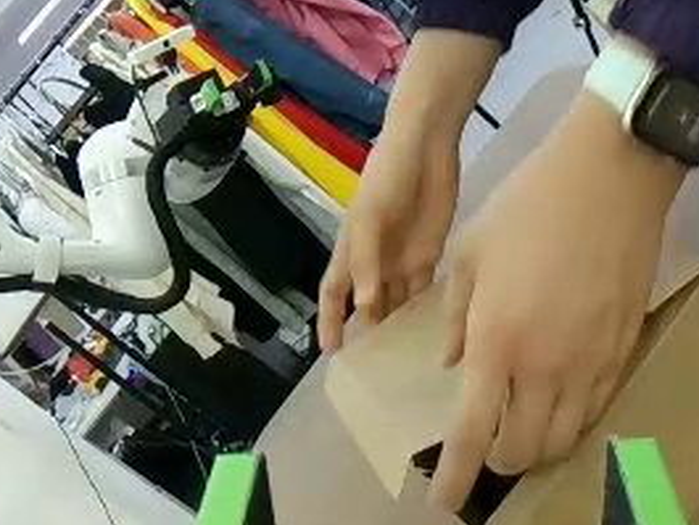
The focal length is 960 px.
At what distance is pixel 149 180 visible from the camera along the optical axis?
3.385 feet

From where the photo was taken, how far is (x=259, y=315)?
221.6 centimetres

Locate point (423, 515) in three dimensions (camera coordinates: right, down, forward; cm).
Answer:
(5.4, 19.3, 70.8)

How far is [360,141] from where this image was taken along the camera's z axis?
2.116 meters

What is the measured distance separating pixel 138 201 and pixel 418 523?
1.699 feet

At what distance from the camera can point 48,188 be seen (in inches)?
83.62

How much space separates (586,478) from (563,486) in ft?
0.042

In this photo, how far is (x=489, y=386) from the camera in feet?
1.369

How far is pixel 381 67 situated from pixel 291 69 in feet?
0.834

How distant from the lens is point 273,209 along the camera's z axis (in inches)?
84.52

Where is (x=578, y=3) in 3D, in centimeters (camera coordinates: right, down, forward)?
(65.4, -74.2, 261.1)

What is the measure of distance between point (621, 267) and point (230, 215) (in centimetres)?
177.8

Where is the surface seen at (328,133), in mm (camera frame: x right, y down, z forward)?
(-48, -285, 2098)

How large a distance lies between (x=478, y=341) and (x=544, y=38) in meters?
4.488

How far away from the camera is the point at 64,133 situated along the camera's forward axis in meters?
2.178

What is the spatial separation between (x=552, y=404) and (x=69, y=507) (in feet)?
5.688

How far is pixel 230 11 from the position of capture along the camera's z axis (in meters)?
2.048

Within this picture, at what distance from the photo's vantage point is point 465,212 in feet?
3.474
